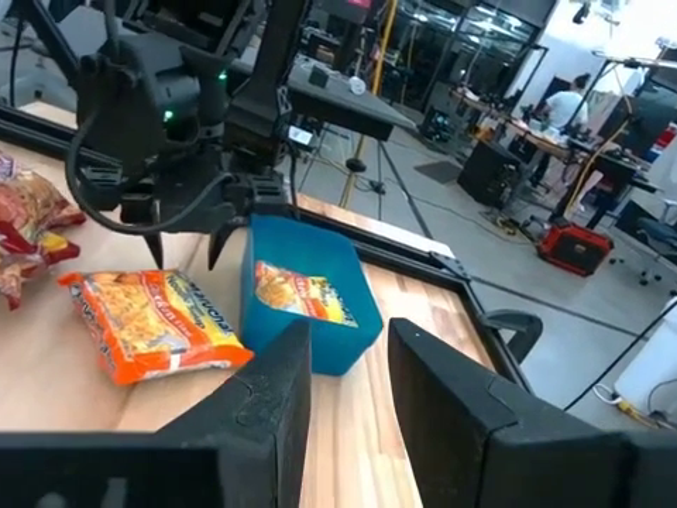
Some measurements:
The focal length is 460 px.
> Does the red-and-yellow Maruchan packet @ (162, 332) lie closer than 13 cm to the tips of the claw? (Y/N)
N
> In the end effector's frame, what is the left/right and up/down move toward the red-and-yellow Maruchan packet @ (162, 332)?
left: 12.9 cm, down: 12.7 cm
